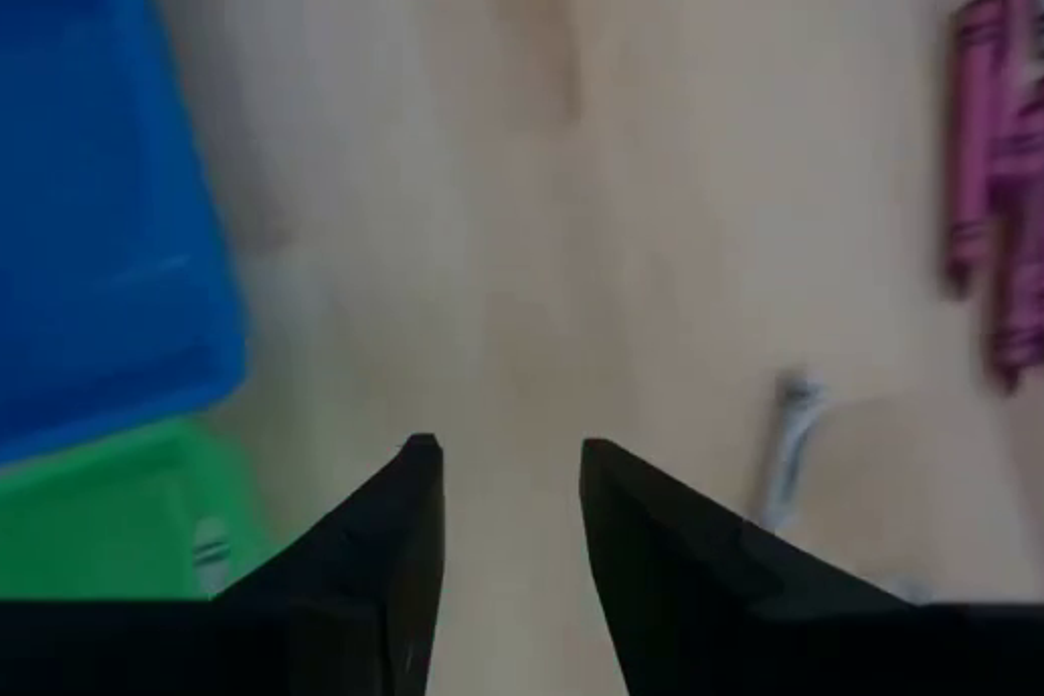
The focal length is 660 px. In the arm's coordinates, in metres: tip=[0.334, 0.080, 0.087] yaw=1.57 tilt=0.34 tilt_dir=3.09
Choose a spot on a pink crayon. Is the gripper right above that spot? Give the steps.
Pink crayon: at (980, 92)
Where the gripper would land: (486, 396)
Offset right in the picture ≈ 0.153 m
Offset up in the picture ≈ 0.096 m
Picture right, in the arm's axes = (cos(yaw), sin(yaw)) = (cos(1.57), sin(1.57)) = (0.001, 1.000)
Picture up, in the arm's axes = (-sin(yaw), cos(yaw)) = (-1.000, 0.001)
Move = offset right * picture right + offset up * picture up = 0.153 * (0.001, 1.000) + 0.096 * (-1.000, 0.001) = (-0.096, 0.153) m
Goal = tip + move = (0.334, 0.080) + (-0.096, 0.153) = (0.238, 0.233) m
Distance to move = sqrt((-0.096)^2 + 0.153^2) = 0.181 m
Lined up (within 0.02 m)? 0.181 >= 0.02, so no
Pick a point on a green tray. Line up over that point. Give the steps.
Green tray: at (112, 520)
Where the gripper would land: (486, 396)
Offset right in the picture ≈ -0.115 m
Offset up in the picture ≈ -0.039 m
Picture right, in the arm's axes = (cos(yaw), sin(yaw)) = (cos(1.57), sin(1.57)) = (0.001, 1.000)
Picture up, in the arm's axes = (-sin(yaw), cos(yaw)) = (-1.000, 0.001)
Move = offset right * picture right + offset up * picture up = -0.115 * (0.001, 1.000) + (-0.039) * (-1.000, 0.001) = (0.039, -0.115) m
Goal = tip + move = (0.334, 0.080) + (0.039, -0.115) = (0.373, -0.035) m
Distance to move = sqrt(0.039^2 + (-0.115)^2) = 0.121 m
Lined up before the move (within 0.02 m)? 0.121 >= 0.02, so no
